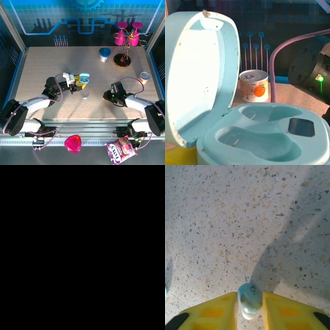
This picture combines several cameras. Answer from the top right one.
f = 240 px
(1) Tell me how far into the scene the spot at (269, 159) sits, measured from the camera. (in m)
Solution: 0.07m.
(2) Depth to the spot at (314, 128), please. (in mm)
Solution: 78mm.
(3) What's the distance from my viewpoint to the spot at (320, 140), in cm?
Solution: 7cm.
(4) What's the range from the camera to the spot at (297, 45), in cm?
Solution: 71cm.
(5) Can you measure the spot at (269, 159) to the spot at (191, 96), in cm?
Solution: 3cm.
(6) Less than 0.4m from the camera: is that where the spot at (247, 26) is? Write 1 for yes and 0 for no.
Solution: 0
